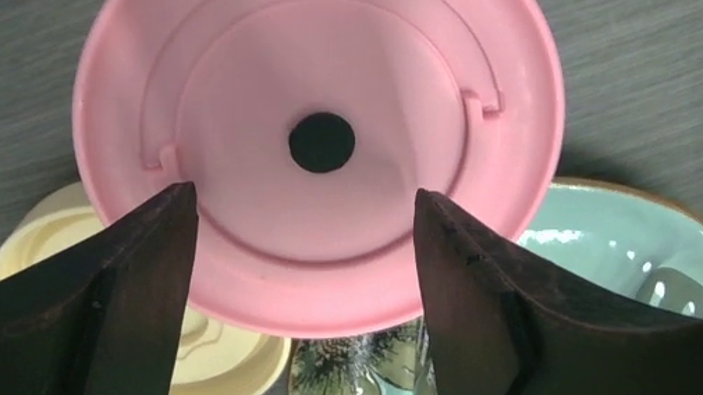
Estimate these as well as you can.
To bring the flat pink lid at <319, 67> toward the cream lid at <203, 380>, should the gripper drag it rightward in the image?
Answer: no
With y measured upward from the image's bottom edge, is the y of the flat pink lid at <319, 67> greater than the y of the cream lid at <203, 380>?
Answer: yes
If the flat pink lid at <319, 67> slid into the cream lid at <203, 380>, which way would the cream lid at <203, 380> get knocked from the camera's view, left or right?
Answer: left
